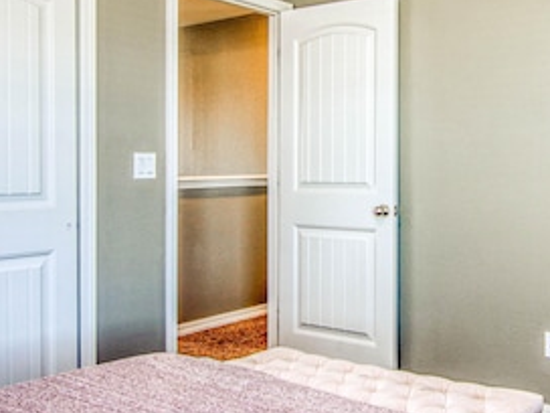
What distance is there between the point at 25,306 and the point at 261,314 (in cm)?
274

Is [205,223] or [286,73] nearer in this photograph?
[286,73]

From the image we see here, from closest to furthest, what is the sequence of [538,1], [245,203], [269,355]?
1. [269,355]
2. [538,1]
3. [245,203]

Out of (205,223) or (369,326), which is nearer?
(369,326)

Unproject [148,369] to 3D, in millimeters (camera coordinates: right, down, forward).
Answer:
(-356, 468, 2036)

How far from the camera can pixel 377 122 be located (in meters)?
3.39

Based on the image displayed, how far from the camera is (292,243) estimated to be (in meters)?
3.80

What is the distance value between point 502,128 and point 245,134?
2700mm

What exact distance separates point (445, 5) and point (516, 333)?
1.62 m

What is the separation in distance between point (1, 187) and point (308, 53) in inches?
67.9

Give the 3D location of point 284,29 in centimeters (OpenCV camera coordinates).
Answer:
(6, -100, 379)

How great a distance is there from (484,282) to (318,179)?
41.0 inches

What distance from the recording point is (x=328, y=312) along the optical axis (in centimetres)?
365

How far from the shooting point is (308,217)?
3705 millimetres

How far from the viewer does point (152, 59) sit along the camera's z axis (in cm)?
321

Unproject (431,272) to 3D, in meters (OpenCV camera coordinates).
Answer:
(0.80, 0.33, 3.38)

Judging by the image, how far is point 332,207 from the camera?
3596 mm

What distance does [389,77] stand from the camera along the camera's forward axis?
3.35m

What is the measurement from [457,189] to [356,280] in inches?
28.1

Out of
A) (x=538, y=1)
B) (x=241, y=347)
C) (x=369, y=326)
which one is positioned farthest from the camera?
(x=241, y=347)

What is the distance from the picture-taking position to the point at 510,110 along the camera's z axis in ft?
10.0

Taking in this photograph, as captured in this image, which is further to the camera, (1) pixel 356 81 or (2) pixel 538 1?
(1) pixel 356 81

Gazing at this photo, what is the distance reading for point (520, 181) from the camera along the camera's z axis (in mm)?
3028
